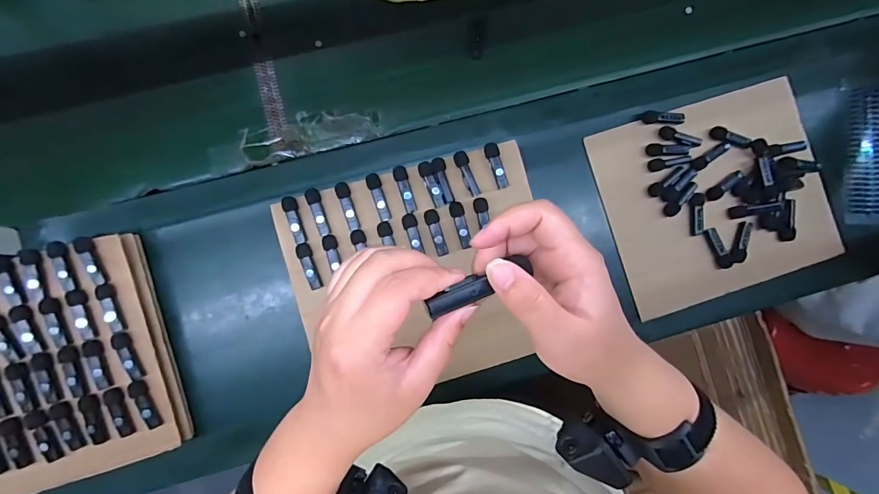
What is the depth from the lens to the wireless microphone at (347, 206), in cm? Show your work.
Opposite edges: (340, 182), (356, 229)
Physical span across the view: about 6.8 cm
Span in pixels = sqrt((356 - 340)^2 + (229 - 182)^2) = 50 px
Focal length: about 410 px
Distance from the camera = focal length * physical span / span in pixels = 410 * 6.8 / 50 = 55.8 cm
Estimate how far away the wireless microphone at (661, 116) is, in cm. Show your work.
Opposite edges: (638, 117), (685, 117)
Physical span across the view: about 7.3 cm
Span in pixels = 685 - 638 = 47 px
Distance from the camera = focal length * physical span / span in pixels = 410 * 7.3 / 47 = 63.7 cm
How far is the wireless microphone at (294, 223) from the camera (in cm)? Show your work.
Opposite edges: (286, 196), (302, 243)
Physical span across the view: about 6.6 cm
Span in pixels = sqrt((302 - 286)^2 + (243 - 196)^2) = 50 px
Distance from the camera = focal length * physical span / span in pixels = 410 * 6.6 / 50 = 54.1 cm
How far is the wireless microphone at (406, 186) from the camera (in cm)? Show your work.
Opposite edges: (397, 166), (411, 213)
Physical span across the view: about 6.6 cm
Span in pixels = sqrt((411 - 397)^2 + (213 - 166)^2) = 49 px
Distance from the camera = focal length * physical span / span in pixels = 410 * 6.6 / 49 = 55.2 cm
